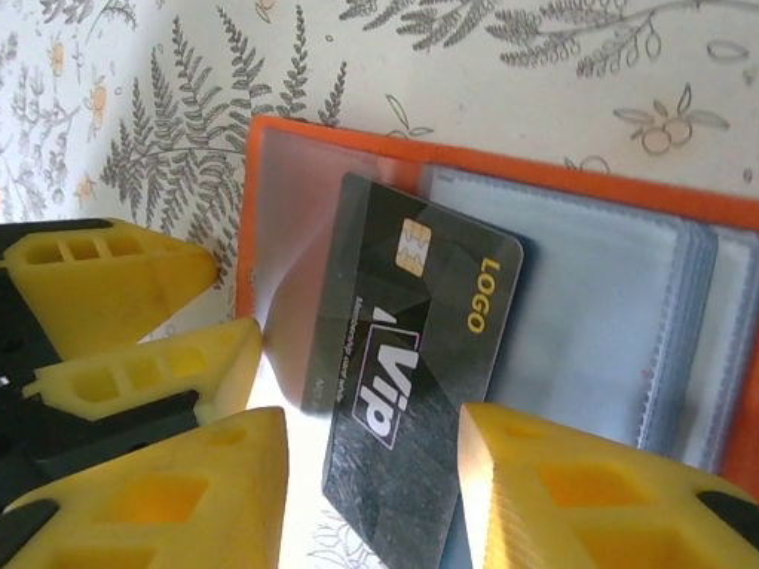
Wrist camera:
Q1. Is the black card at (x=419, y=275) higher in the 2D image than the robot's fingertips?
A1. Yes.

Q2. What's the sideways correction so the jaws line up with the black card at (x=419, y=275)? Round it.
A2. Approximately 1 centimetre right.

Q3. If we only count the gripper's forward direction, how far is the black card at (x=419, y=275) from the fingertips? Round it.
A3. 4 centimetres forward.

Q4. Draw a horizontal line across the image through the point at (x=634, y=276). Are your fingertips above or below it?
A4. The fingertips appear below the point at (x=634, y=276) in the image.

